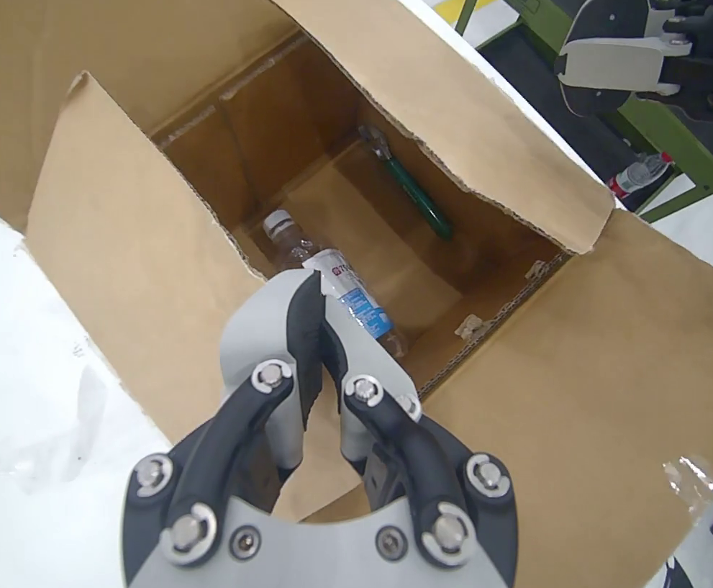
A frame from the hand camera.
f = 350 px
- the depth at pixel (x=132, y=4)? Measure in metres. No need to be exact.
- 0.17 m
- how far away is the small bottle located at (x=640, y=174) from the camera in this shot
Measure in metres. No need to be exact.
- 0.88 m
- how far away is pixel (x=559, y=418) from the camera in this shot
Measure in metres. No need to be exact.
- 0.18 m
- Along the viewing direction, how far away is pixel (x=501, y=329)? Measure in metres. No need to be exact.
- 0.21 m
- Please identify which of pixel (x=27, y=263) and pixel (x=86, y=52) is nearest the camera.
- pixel (x=86, y=52)
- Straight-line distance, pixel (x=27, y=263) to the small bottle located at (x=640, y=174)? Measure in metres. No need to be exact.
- 1.23 m
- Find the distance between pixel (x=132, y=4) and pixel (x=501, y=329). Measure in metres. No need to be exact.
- 0.28 m
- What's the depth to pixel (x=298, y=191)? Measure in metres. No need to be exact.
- 0.38 m
